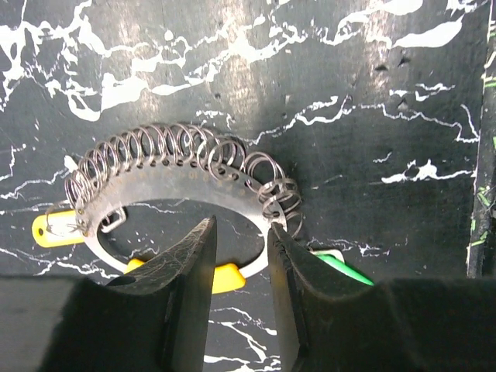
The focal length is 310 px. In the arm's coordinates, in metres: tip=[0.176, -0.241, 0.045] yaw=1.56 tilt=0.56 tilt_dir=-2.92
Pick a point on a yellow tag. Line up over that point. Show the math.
Yellow tag: at (64, 234)
Spot straight below the gripper: (246, 204)
Offset right in the image ≈ -0.123 m
Offset up in the image ≈ -0.028 m
Image right, in the arm's axes = (cos(yaw), sin(yaw)) = (cos(1.56), sin(1.56)) = (0.011, 1.000)
Image up, in the arm's axes = (-sin(yaw), cos(yaw)) = (-1.000, 0.011)
Move = offset right · image right + offset up · image up = -0.123 · (0.011, 1.000) + (-0.028) · (-1.000, 0.011) = (0.027, -0.123) m
Target = tip + move = (0.176, -0.241) + (0.027, -0.123) = (0.203, -0.364) m
Distance to move = √(0.027² + (-0.123)²) = 0.126 m
Lined up already (within 0.02 m)? 0.126 ≥ 0.02, so no
